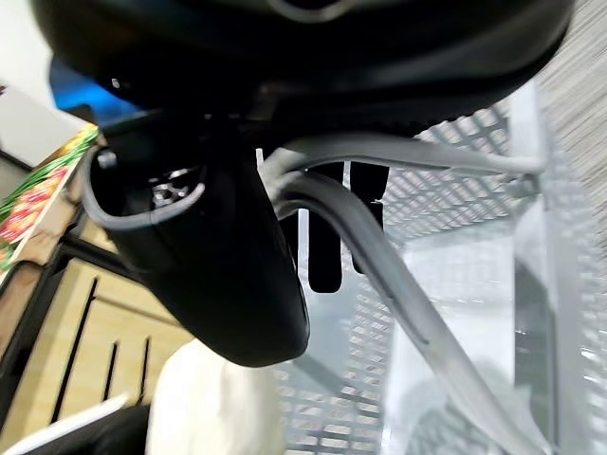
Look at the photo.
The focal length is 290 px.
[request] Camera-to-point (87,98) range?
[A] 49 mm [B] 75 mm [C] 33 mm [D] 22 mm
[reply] [A] 49 mm
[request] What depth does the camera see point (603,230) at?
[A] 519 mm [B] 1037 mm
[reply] [A] 519 mm
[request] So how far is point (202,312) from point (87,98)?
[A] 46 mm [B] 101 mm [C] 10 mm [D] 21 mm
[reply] [A] 46 mm
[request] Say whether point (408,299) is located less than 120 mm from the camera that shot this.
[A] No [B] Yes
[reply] [B] Yes
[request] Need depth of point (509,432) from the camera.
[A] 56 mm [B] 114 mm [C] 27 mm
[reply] [B] 114 mm
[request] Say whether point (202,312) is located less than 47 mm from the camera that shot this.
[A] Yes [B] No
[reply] [B] No
